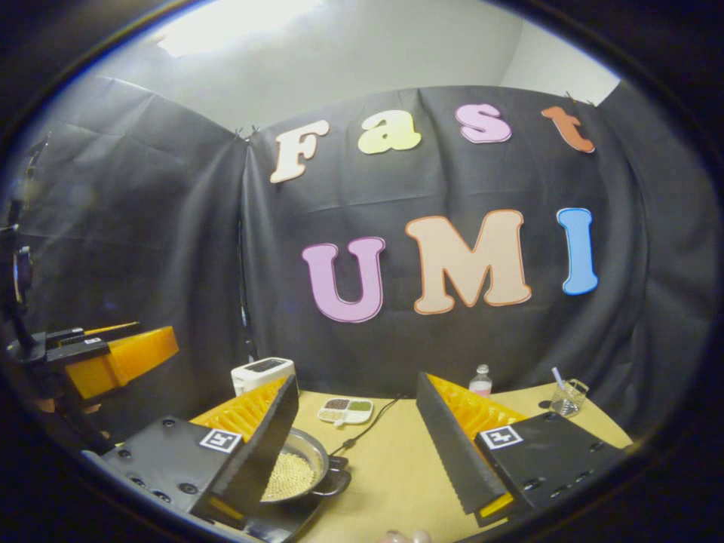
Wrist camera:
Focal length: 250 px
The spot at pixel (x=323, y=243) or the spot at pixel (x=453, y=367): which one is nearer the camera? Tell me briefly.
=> The spot at pixel (x=453, y=367), by the look of it.
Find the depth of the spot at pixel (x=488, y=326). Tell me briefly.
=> The camera is 64.4 centimetres from the spot at pixel (x=488, y=326).
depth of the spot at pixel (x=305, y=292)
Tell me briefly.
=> Estimated at 84.6 centimetres.
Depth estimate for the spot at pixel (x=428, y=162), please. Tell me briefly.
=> Approximately 71.1 centimetres.
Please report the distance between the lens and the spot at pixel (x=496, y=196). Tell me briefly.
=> The depth is 62.8 centimetres.
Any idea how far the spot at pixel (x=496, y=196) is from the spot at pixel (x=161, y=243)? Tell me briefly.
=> Around 111.2 centimetres.
